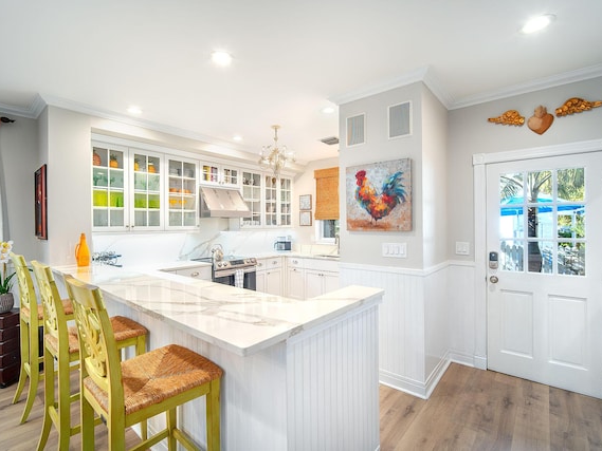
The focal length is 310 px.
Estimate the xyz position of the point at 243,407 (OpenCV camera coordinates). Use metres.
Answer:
(-0.25, 0.78, 1.34)

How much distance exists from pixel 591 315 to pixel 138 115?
181 inches

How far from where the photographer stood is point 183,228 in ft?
14.0

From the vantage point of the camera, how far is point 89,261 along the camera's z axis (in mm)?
2965

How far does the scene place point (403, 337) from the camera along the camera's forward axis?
8.70 feet

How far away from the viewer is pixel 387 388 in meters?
2.68

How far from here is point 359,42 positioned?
207 cm

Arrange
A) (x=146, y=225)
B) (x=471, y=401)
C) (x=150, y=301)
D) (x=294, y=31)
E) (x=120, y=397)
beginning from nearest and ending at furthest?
(x=120, y=397), (x=150, y=301), (x=294, y=31), (x=471, y=401), (x=146, y=225)

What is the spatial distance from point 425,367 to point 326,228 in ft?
11.2

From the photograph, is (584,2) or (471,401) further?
(471,401)

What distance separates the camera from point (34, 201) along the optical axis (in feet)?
10.8

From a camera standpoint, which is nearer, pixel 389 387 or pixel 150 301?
pixel 150 301

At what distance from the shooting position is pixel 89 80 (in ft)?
8.34

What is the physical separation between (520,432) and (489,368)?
3.07 feet

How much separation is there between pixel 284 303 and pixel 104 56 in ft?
7.11

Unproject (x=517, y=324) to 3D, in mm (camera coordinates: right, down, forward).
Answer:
(1958, 899, 2868)

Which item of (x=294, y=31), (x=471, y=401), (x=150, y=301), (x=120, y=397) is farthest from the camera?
(x=471, y=401)

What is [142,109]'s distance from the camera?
3.18m

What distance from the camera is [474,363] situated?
3.05m

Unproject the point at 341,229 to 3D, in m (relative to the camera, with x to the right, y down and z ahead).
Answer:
(0.38, 0.04, 3.01)

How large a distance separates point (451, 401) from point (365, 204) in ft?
5.61

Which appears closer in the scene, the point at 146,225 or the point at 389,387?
the point at 389,387

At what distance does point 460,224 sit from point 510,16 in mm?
1800
